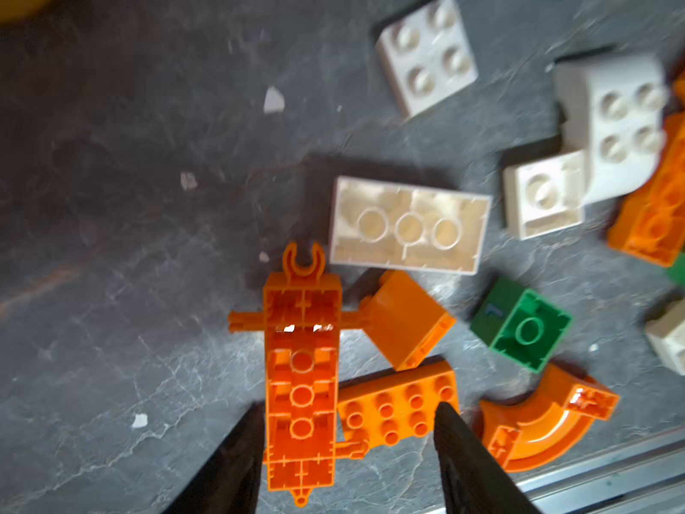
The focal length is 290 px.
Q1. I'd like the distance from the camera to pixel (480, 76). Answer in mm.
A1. about 127 mm

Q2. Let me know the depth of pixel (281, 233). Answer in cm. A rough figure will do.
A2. about 13 cm

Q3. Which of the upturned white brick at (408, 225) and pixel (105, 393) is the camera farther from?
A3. pixel (105, 393)

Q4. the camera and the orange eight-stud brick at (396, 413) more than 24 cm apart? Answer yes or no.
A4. no

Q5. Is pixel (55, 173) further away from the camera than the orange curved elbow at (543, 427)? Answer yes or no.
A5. no

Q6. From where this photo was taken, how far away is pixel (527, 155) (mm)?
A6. about 137 mm

